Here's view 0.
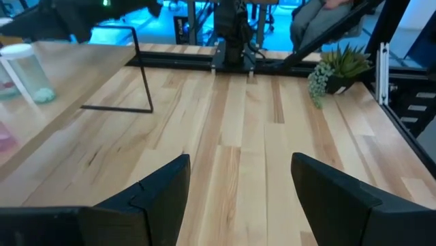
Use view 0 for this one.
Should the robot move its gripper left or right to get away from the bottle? right
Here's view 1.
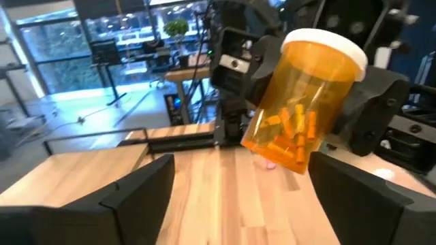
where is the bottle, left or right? right
